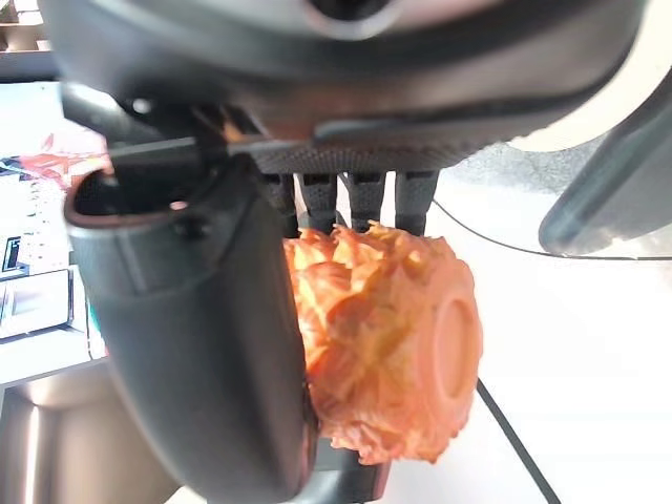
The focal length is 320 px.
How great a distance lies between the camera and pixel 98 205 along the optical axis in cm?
4.8

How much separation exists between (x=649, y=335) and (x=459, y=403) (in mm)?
624

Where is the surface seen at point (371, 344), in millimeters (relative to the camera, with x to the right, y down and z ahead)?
(10, 24, 91)

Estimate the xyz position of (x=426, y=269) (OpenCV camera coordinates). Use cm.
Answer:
(3.0, 0.2, 10.2)

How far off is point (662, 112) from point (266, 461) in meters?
0.29

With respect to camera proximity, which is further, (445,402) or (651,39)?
(651,39)

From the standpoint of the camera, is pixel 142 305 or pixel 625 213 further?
pixel 625 213

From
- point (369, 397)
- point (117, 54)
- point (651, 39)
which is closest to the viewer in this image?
point (117, 54)

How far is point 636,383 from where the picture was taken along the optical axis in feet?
1.77

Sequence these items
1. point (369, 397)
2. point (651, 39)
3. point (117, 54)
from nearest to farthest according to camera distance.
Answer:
point (117, 54) → point (369, 397) → point (651, 39)

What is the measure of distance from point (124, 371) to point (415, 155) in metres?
0.07

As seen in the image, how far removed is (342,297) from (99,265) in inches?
2.58

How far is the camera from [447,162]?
77 mm

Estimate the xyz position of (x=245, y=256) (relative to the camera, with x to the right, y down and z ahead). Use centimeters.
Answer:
(-1.4, -0.1, 5.0)

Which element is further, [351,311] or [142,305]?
[351,311]

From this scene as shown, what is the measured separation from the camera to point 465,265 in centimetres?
11.1

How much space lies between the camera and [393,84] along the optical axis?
0.04m

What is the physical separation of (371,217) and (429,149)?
6.7cm

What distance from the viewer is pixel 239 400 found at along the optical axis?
0.185 feet

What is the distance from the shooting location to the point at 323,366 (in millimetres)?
92

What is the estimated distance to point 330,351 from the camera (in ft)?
0.30

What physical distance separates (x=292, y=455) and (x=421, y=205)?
0.302ft

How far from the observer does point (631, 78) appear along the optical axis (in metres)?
0.21
